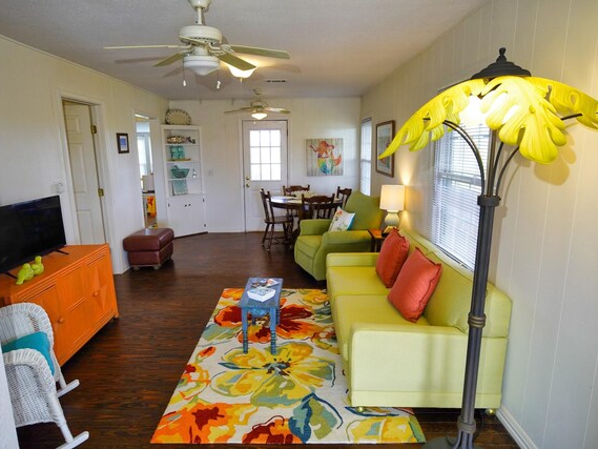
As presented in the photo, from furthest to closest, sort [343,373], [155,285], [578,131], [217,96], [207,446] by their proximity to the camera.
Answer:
[217,96], [155,285], [343,373], [207,446], [578,131]

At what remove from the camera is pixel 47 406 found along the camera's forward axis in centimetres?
196

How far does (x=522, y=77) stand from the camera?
4.70 ft

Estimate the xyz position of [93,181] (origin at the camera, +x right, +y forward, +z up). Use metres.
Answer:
(-2.57, 4.64, 0.54)

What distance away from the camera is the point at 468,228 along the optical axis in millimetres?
2738

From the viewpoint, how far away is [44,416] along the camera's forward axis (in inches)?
77.4

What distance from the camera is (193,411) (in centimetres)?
231

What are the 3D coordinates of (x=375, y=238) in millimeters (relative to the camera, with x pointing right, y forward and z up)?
(842, 4153, -151)

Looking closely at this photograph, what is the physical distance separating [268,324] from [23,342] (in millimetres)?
1857

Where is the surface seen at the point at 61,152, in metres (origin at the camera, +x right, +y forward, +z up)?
(-2.34, 3.67, 0.70)

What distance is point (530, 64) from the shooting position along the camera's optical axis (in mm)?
1985

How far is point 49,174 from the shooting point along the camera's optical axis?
3.52 metres

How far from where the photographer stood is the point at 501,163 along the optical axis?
2300mm

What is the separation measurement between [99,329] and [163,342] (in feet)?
1.94

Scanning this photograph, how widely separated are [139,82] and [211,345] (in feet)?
12.6

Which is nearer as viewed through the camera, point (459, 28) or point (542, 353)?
point (542, 353)

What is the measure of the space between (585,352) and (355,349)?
1.05 meters

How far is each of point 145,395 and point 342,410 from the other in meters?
1.29

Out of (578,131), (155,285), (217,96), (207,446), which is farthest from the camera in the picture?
(217,96)

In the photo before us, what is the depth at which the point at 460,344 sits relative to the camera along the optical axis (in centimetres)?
212

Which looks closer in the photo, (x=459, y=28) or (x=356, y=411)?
(x=356, y=411)

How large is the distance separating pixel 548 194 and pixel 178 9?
7.86ft
